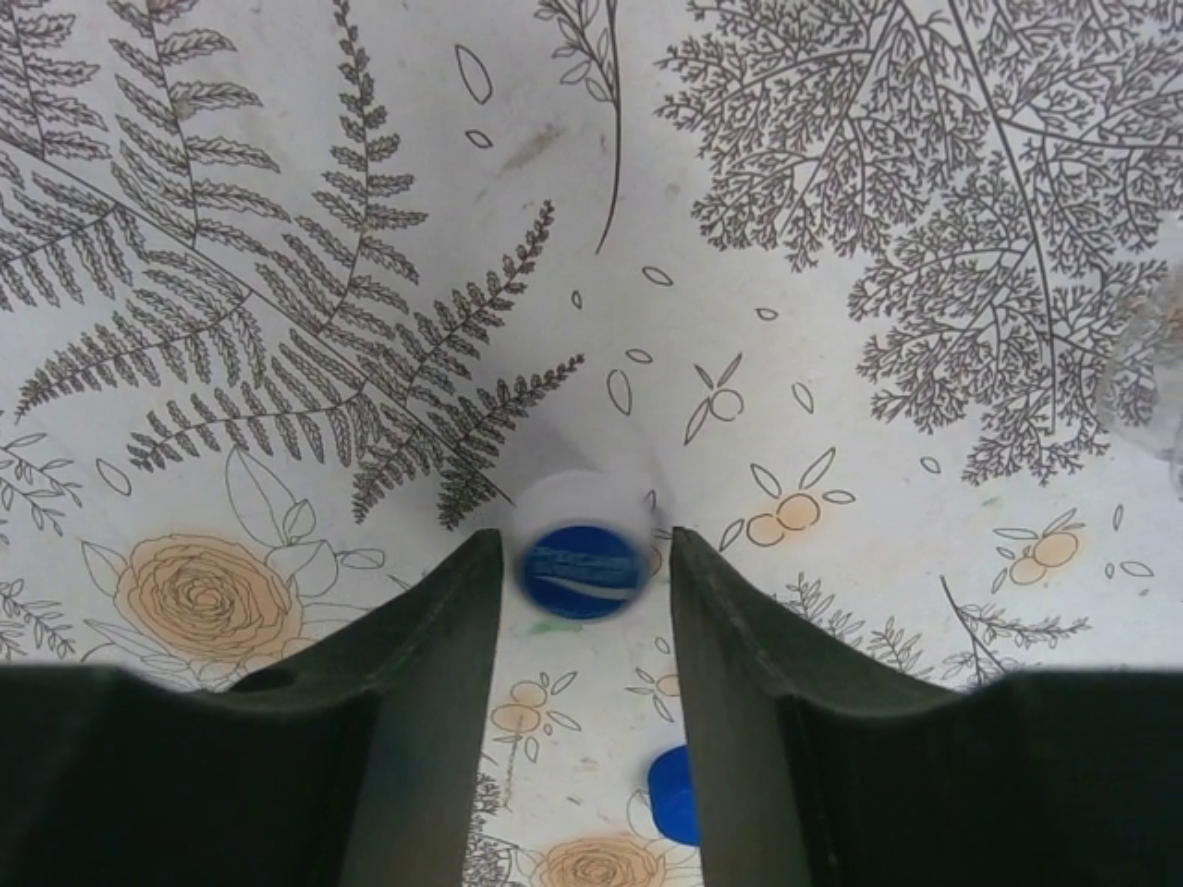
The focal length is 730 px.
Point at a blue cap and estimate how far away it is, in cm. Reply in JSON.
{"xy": [671, 795], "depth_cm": 19.3}
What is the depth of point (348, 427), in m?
0.14
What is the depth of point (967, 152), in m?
0.12
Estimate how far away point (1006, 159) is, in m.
0.12
